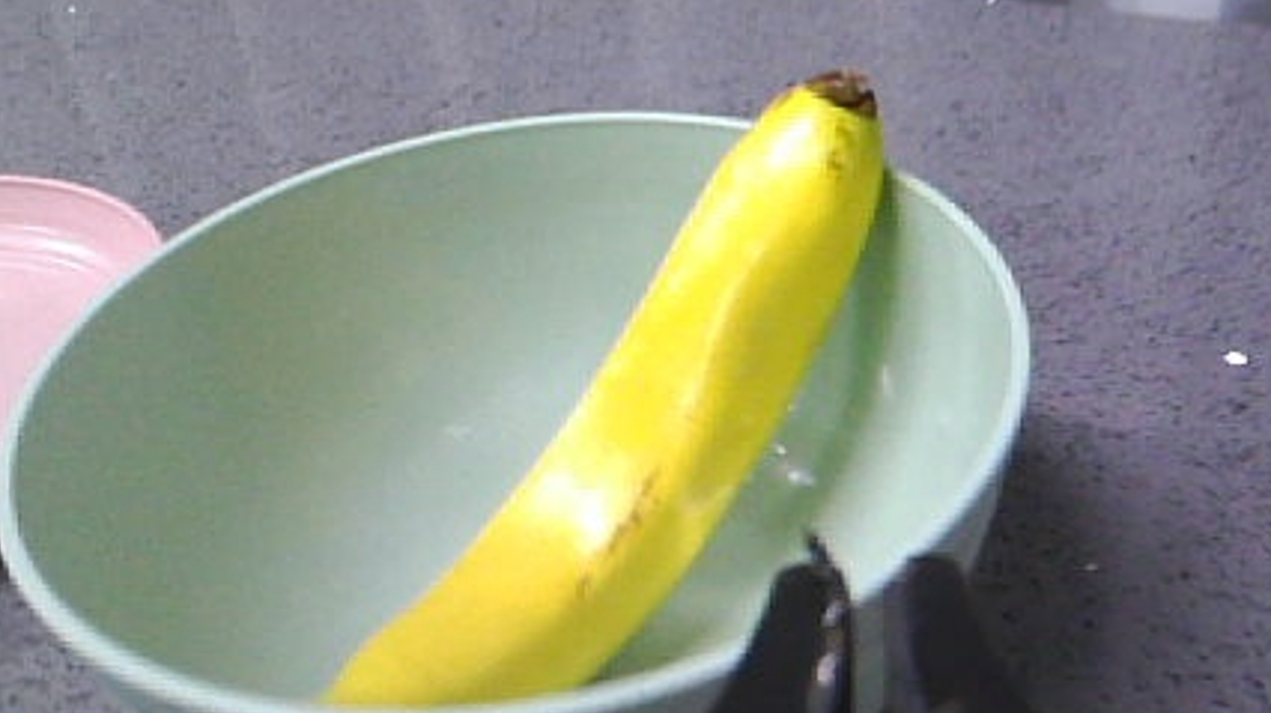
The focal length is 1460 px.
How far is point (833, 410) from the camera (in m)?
0.356
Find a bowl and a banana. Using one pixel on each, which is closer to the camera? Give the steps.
Bowl: pixel (275, 431), depth ≈ 34.3 cm
Banana: pixel (619, 505), depth ≈ 31.1 cm
Compare the depths: 31.1 < 34.3
Closer to the camera: banana
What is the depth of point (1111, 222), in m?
0.504
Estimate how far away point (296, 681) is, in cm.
30.8
